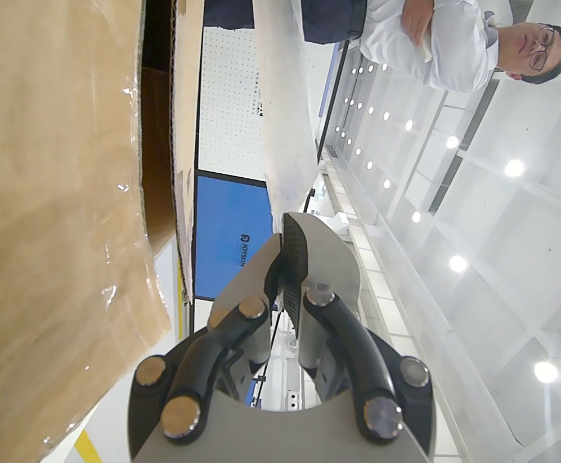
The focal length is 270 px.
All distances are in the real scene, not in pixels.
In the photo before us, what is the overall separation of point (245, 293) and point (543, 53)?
1.07m

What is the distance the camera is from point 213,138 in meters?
2.30

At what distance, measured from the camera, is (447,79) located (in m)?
0.73

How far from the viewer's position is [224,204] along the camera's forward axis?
2.60m

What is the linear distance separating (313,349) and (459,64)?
2.990 ft

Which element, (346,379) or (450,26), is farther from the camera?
(450,26)

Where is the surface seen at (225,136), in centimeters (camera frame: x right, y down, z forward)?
(-47.9, -77.4, 227.6)

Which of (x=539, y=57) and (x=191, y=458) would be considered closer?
(x=191, y=458)

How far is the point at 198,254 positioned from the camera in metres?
2.90

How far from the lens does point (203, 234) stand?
2.78 m

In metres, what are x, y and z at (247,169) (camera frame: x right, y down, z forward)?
(-0.309, -0.523, 2.411)

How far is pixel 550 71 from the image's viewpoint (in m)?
0.68

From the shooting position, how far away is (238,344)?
7.5 centimetres

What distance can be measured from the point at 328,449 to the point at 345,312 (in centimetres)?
3.4

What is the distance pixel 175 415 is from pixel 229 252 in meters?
2.87

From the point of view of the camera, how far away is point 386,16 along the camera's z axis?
67.0 cm

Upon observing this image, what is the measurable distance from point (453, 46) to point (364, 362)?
2.958 ft

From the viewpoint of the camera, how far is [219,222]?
2.70 m

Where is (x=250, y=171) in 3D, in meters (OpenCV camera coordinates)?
(-0.290, -0.499, 2.420)

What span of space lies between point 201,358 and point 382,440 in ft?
0.14

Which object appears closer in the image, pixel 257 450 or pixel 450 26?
pixel 257 450
